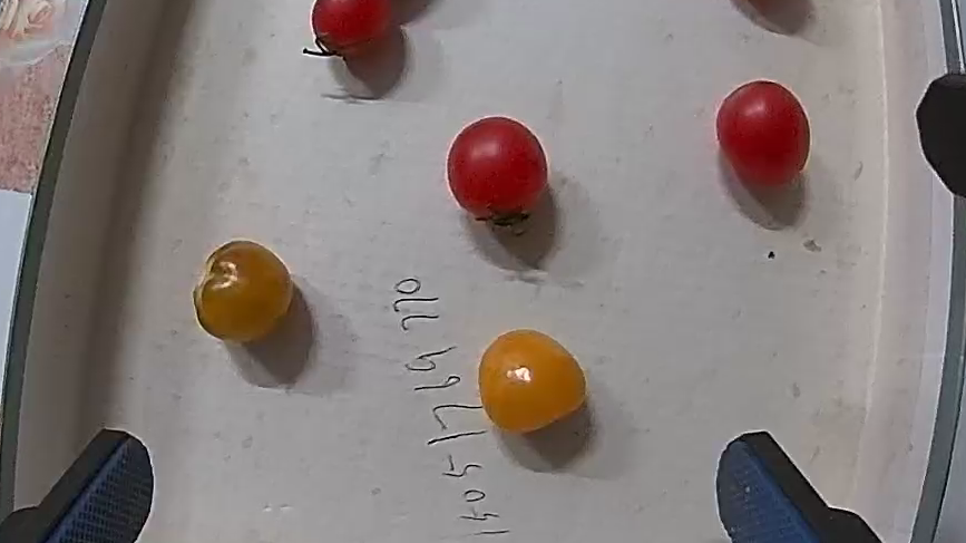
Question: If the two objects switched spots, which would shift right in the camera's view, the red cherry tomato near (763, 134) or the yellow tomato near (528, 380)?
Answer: The yellow tomato

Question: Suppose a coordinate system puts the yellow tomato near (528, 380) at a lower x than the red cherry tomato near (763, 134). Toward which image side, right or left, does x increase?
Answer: Right

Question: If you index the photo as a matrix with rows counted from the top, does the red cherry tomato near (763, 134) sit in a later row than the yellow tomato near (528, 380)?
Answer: No

